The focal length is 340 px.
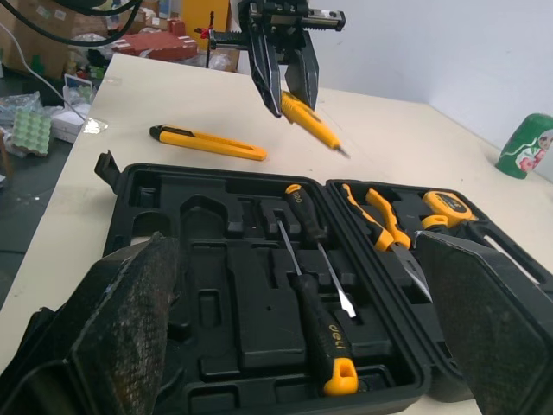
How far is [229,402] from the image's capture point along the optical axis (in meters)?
0.18

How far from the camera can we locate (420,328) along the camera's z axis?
8.79 inches

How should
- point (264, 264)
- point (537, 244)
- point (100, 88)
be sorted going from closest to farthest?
point (264, 264) → point (537, 244) → point (100, 88)

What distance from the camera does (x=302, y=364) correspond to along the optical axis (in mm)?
198

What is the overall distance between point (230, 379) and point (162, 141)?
0.31 m

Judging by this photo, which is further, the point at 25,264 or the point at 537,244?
the point at 537,244

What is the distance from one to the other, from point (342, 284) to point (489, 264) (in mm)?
191

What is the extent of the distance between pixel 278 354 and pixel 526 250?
35.4 centimetres

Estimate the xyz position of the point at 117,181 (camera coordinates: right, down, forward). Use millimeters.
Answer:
(-130, -21, 276)

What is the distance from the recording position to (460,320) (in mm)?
77

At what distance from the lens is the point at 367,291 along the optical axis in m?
0.25

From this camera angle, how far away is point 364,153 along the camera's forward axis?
0.53 meters

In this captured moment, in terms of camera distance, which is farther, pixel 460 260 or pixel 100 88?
pixel 100 88

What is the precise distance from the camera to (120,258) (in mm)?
74

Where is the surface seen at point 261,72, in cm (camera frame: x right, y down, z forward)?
(-1.3, -11.2, 28.3)

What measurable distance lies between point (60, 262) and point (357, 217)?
0.24 metres

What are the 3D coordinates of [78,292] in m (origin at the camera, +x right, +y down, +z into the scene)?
(-0.037, 0.016, 0.063)

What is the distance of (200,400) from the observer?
17.5 centimetres

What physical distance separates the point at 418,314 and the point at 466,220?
17.2cm

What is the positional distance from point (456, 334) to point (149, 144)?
39.0 cm

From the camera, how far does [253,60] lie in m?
0.29

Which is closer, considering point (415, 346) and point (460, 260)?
point (460, 260)

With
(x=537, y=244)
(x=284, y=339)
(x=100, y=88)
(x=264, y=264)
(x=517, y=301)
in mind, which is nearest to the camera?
(x=517, y=301)
